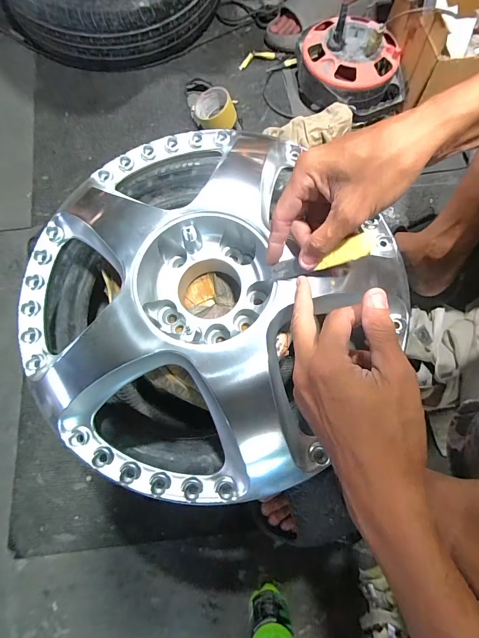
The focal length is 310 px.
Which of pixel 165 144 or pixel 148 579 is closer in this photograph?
pixel 165 144

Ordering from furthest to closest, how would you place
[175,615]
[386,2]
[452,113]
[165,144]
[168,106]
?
1. [386,2]
2. [168,106]
3. [175,615]
4. [165,144]
5. [452,113]

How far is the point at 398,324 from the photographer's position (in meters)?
0.35

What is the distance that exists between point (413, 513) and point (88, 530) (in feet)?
1.71

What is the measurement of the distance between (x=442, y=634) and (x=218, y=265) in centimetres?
35.8

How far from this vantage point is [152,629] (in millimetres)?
458

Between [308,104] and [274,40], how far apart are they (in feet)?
0.65

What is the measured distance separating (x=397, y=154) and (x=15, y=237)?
0.72m

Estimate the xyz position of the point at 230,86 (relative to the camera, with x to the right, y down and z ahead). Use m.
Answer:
(-0.022, -0.564, 0.752)

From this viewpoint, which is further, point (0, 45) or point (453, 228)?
point (0, 45)

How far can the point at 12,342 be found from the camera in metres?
0.59

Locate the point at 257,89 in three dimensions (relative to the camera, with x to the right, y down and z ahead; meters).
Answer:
(0.044, -0.556, 0.753)

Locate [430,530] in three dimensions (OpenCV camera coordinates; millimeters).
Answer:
(105, 116, 170)

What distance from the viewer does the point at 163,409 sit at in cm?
52.4

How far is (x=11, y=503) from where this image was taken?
50.6cm

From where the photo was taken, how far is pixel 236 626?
1.505 feet

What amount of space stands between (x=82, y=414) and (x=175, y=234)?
0.22 metres

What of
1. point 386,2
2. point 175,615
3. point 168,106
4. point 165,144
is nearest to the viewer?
point 165,144

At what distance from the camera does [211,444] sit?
0.40 meters

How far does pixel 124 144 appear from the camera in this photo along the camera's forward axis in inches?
27.53

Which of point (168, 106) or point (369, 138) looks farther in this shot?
point (168, 106)

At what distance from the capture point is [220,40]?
2.656 ft

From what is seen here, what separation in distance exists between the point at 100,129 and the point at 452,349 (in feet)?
2.83
